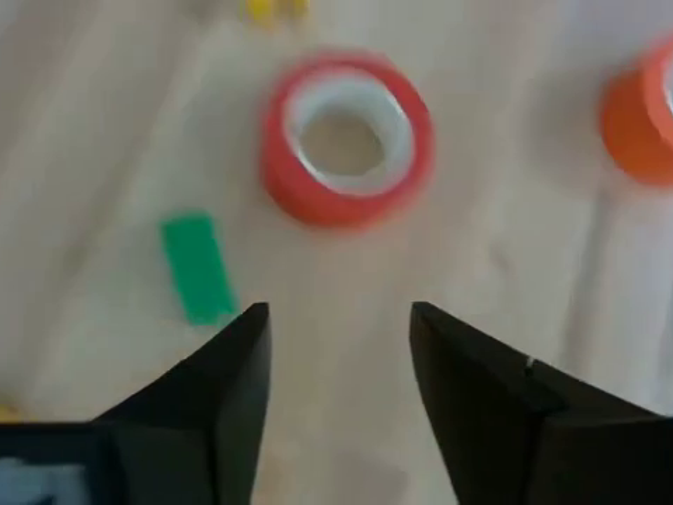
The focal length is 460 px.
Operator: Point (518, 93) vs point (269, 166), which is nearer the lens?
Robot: point (269, 166)
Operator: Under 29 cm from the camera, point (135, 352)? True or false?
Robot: true
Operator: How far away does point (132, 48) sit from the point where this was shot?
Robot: approximately 17.6 cm
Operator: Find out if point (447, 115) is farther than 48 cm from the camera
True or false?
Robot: false
